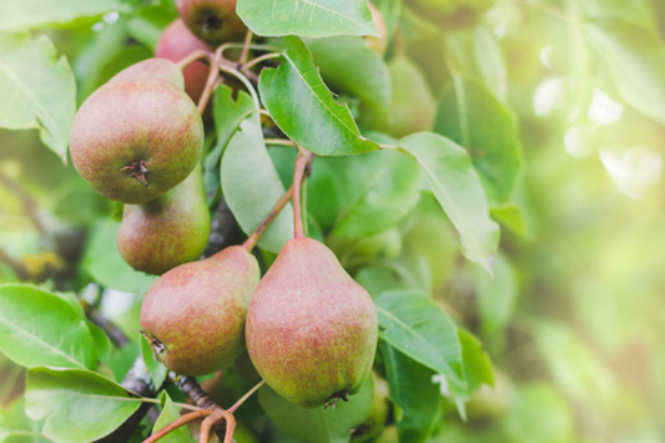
Measured end to end, the green leaf near (254, 185) is approximately 7 cm.
The true width of the pear near (311, 327) is 6 cm.
Based on the photo, the length of the leaf stem near (268, 220) is estimated at 4 cm.
The camera sees the pear near (311, 327) at a depth of 43 cm.
